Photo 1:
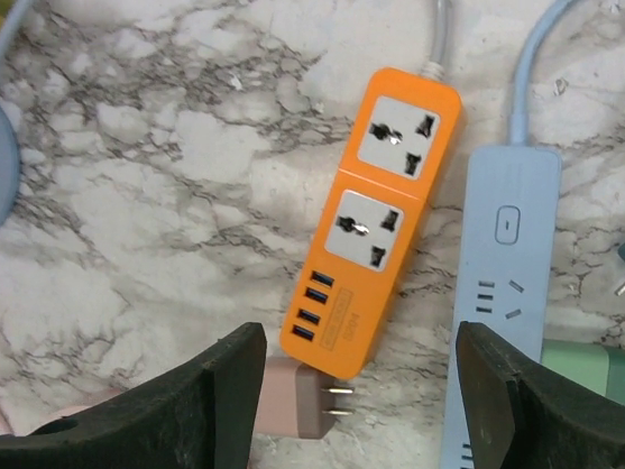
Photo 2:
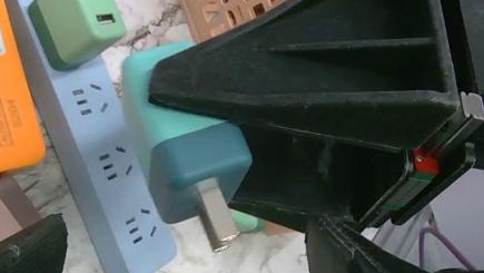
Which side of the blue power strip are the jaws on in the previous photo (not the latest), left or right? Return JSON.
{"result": "left"}

